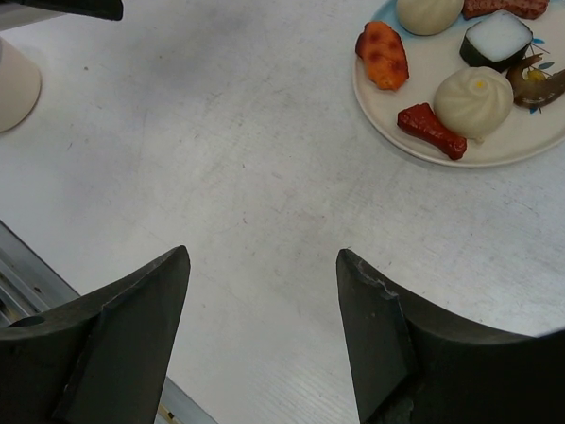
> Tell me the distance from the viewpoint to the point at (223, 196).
36.8 cm
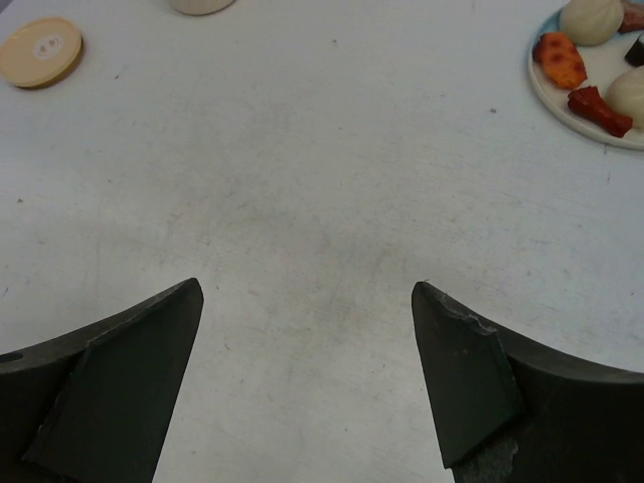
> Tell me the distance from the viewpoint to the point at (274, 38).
49.2 cm
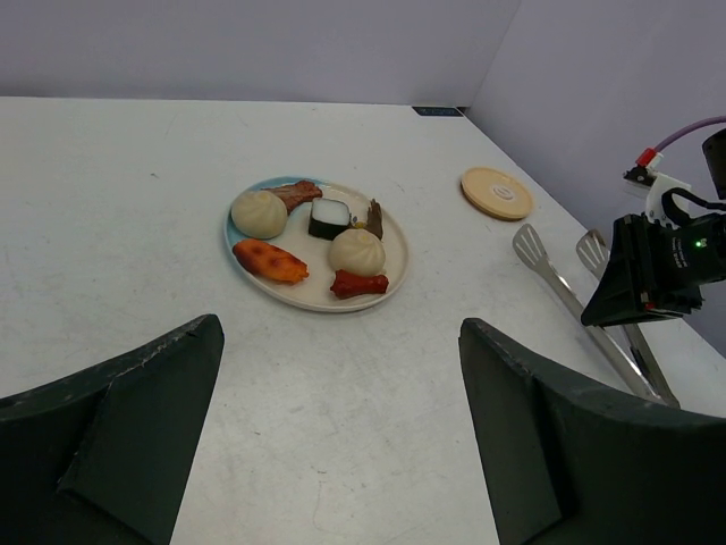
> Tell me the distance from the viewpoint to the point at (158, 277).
41.5 cm
